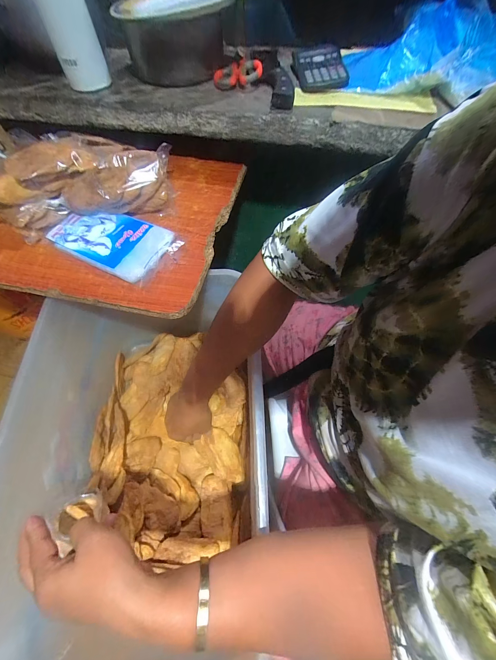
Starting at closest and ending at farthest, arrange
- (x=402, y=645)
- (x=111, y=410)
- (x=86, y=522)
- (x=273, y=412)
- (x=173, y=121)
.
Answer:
(x=402, y=645) → (x=86, y=522) → (x=173, y=121) → (x=111, y=410) → (x=273, y=412)

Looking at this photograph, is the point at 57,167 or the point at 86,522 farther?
the point at 57,167

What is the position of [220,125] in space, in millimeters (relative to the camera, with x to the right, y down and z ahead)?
(-45, -334, 427)

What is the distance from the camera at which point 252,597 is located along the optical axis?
215 millimetres

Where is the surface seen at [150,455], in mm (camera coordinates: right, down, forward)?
(-173, 221, 463)

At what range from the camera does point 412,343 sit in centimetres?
23.3

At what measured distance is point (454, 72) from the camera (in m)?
0.359

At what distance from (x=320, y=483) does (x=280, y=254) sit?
35.4 cm

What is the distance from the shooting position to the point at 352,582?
22.1 cm

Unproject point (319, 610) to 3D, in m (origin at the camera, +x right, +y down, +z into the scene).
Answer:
(0.057, 0.221, 0.206)

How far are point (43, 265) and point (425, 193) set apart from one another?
48.7 centimetres

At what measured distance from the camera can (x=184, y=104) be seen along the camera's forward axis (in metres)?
0.437

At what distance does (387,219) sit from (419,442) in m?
0.182

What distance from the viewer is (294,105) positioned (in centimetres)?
40.9

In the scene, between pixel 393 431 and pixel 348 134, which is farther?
pixel 348 134

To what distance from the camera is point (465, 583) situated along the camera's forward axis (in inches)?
6.76

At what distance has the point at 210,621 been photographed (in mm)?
208

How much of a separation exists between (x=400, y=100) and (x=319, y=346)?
1.293 ft

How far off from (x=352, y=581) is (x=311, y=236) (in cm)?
31.0

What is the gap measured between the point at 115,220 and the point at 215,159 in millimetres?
231

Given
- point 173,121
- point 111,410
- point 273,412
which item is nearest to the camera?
point 173,121

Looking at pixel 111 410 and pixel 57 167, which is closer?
pixel 57 167

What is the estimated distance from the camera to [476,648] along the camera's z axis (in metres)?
0.157
